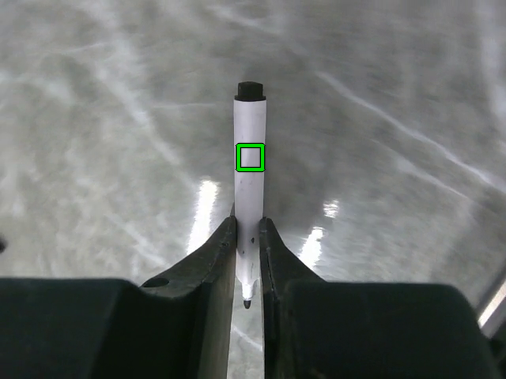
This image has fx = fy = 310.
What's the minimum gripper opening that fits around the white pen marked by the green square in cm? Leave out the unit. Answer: 1.2
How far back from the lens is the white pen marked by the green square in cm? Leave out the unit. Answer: 12.5
